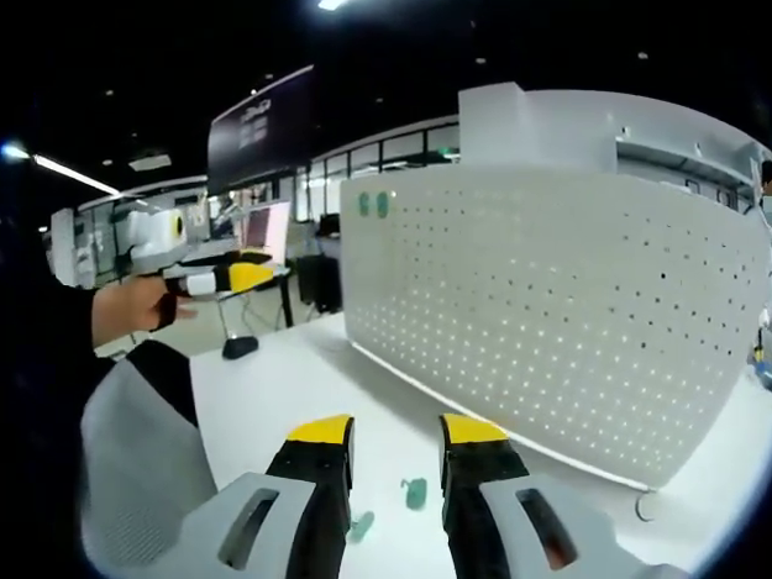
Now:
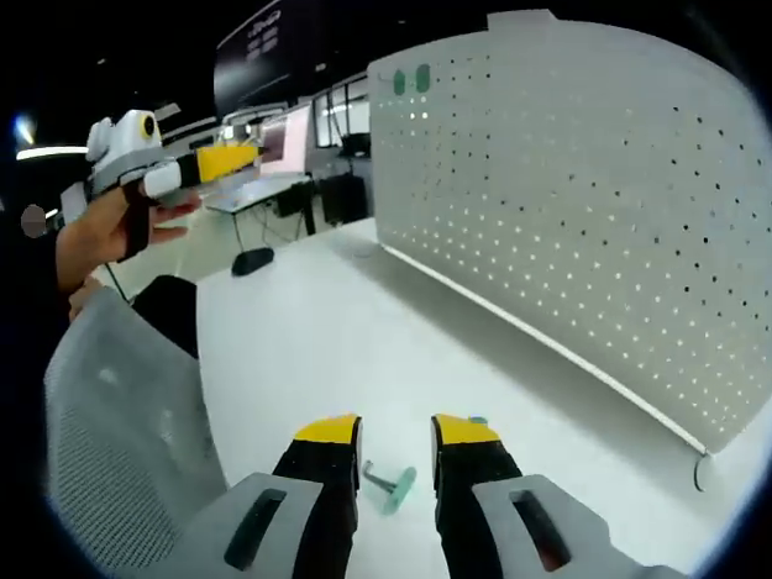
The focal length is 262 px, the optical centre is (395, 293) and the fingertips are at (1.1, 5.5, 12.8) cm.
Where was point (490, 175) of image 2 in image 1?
[449, 286]
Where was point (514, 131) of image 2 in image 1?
[472, 247]
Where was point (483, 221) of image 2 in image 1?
[440, 326]
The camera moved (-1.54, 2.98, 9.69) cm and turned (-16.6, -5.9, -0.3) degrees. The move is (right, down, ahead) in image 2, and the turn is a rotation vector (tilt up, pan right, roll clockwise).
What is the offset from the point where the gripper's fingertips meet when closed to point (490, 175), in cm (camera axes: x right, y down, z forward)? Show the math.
Same point in image 1: (449, 286)
Lens distortion: too large to triangulate
Estimated depth ≈ 26.8 cm
Right of the camera ≈ 11.0 cm
Down from the camera ≈ -13.7 cm
From the fingertips = (right, down, depth) − fingertips = (11.0, -13.7, 26.8) − (1.1, 5.5, 12.8) = (9.9, -19.2, 14.0) cm
Between the fingers? no
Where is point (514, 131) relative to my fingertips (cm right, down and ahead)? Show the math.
Same point in image 1: (472, 247)
Lens distortion: too large to triangulate
Estimated depth ≈ 21.7 cm
Right of the camera ≈ 12.5 cm
Down from the camera ≈ -17.2 cm
From the fingertips = (right, down, depth) − fingertips = (12.5, -17.2, 21.7) − (1.1, 5.5, 12.8) = (11.4, -22.7, 8.9) cm
Between the fingers? no
